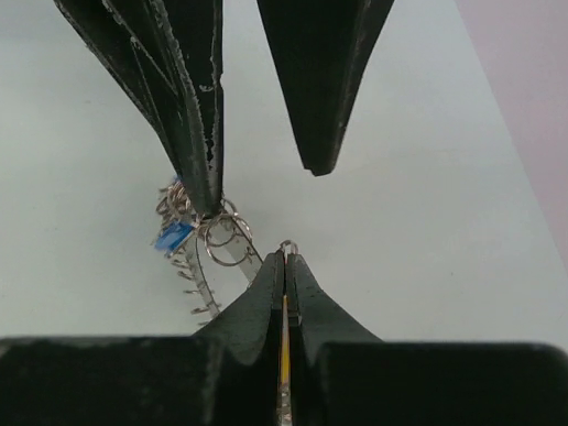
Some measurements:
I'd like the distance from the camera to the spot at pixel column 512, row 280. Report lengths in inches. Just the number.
21.9
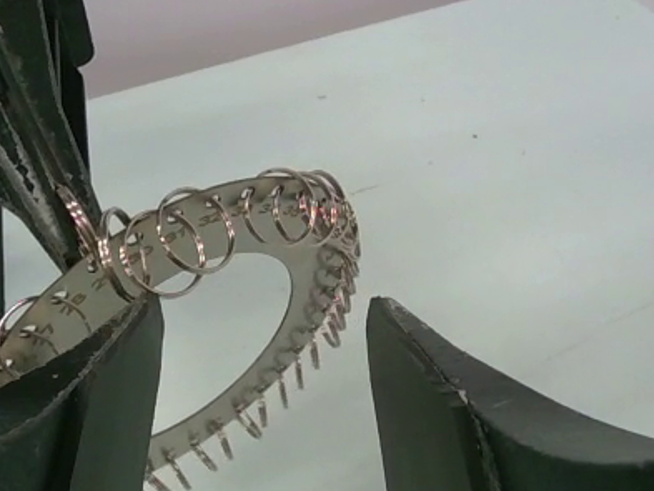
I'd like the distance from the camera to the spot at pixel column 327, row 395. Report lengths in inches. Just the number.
17.4
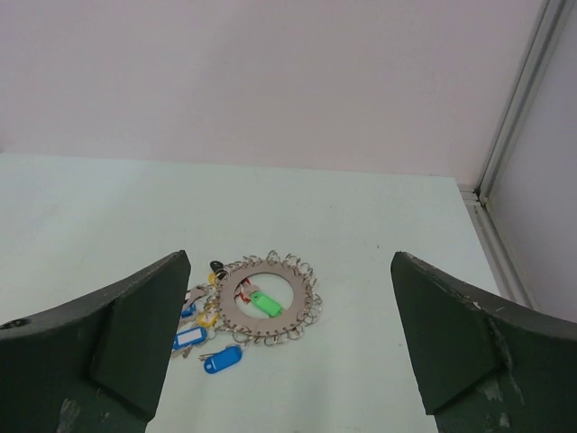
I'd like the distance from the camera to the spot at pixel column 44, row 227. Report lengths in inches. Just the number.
25.0
